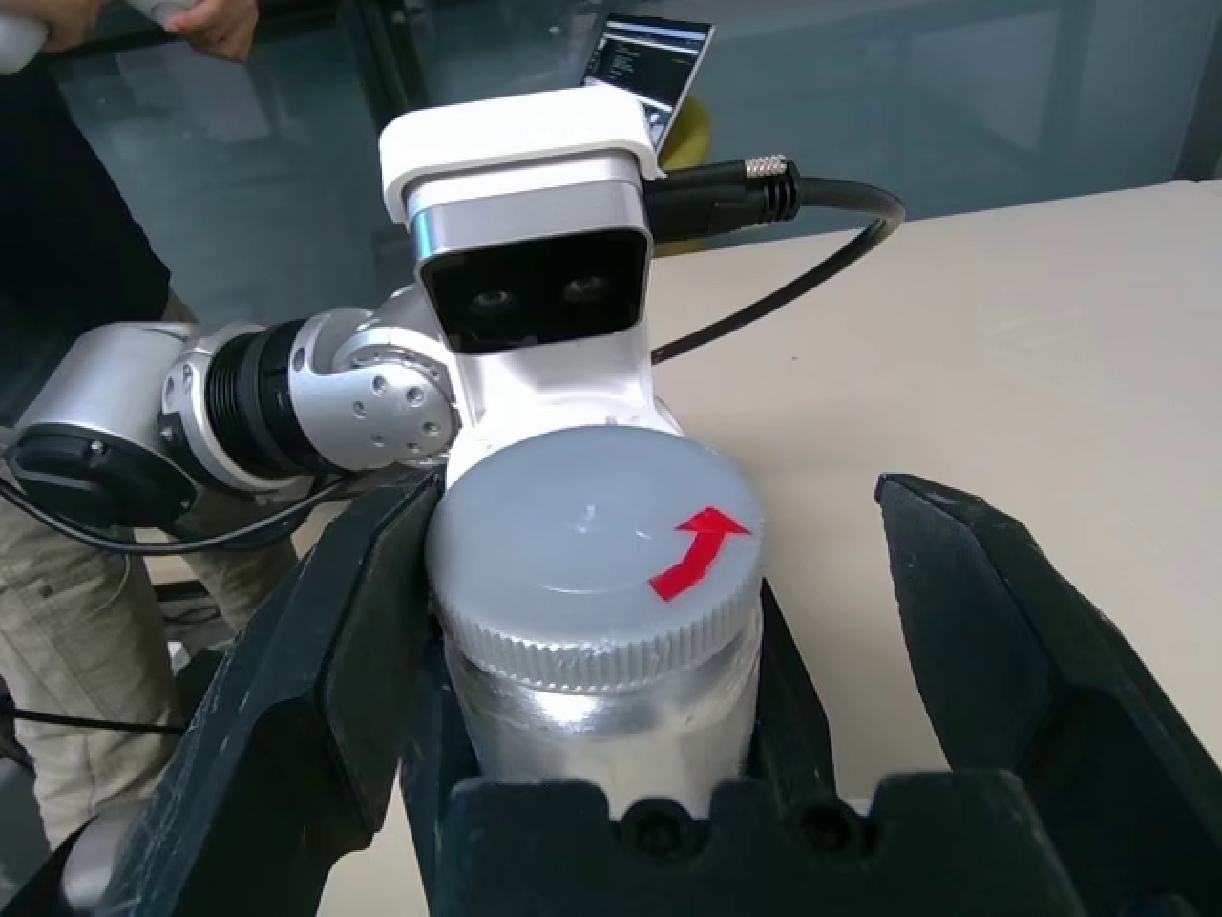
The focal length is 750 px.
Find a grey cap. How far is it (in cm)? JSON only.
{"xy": [596, 553], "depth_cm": 10.9}
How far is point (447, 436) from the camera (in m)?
0.251
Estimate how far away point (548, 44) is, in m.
1.137
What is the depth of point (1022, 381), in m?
0.452
